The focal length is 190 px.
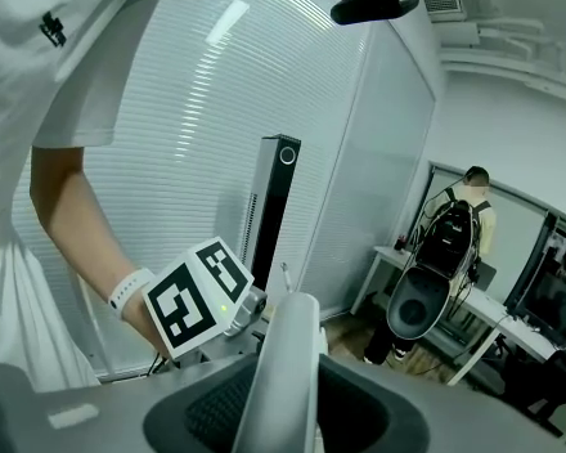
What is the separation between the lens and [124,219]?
583 mm

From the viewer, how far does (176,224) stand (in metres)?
0.70

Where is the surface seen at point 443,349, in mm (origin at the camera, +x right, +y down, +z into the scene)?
(1724, 1238, 1447)

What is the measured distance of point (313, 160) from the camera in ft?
3.27

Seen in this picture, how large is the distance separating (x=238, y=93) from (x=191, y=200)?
43.9cm

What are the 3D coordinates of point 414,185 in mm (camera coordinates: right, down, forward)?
(1370, -466, 1831)

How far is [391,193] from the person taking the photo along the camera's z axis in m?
1.59

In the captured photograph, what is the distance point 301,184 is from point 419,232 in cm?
77.8

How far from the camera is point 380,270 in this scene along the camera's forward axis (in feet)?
6.15

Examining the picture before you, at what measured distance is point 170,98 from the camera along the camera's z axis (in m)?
0.56

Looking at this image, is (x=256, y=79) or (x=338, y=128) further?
(x=338, y=128)

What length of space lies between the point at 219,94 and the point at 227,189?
1.177 ft

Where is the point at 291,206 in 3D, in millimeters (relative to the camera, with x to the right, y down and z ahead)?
(43, -104, 1015)

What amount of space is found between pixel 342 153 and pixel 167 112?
890 mm

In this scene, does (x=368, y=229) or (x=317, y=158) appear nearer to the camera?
(x=317, y=158)

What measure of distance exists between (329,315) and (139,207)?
1737 mm

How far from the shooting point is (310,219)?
3.709ft

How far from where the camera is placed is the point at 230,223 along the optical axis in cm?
83.8

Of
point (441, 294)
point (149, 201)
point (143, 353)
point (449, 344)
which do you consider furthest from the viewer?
point (449, 344)

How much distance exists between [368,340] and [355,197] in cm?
130.3

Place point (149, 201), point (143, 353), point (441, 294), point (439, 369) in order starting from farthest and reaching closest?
point (439, 369), point (441, 294), point (143, 353), point (149, 201)

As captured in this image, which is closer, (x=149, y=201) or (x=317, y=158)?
(x=149, y=201)

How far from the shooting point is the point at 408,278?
101.1cm
